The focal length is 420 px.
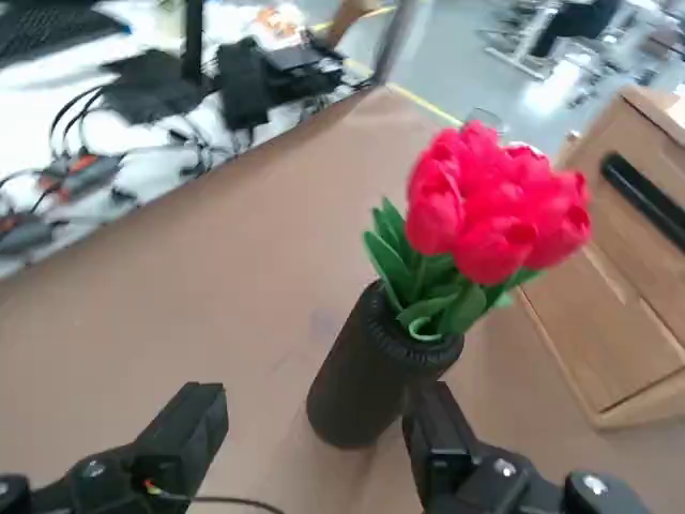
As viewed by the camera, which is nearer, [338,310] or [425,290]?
[425,290]

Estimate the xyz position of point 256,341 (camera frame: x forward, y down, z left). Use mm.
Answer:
(501, 96, 108)

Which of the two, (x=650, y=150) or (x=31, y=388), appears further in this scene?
(x=650, y=150)

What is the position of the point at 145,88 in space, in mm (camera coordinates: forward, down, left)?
(768, -324, 376)

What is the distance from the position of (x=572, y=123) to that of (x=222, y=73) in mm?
3870

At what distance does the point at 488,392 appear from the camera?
1.811ft

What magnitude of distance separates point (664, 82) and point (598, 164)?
194.25 inches

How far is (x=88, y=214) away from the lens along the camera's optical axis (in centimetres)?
54.8

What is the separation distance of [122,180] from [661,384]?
0.761 meters

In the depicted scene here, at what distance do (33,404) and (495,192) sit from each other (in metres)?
0.446

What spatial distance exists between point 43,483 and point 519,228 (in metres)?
0.430

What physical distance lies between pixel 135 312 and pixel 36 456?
0.165 metres

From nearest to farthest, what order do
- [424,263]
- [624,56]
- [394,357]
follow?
[424,263] < [394,357] < [624,56]

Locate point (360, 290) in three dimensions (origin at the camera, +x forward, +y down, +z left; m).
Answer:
(0.603, 0.043, -0.021)

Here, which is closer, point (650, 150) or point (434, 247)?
point (434, 247)

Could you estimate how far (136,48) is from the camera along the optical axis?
2.848ft

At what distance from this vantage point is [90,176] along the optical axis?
57.0 centimetres

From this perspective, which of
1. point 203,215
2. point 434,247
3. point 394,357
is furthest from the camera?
point 203,215

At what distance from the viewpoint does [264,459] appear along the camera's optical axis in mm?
417

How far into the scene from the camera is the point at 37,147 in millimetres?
605

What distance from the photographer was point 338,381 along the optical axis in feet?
1.227

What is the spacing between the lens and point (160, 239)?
55.9 centimetres

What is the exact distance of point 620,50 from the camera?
4.486 meters
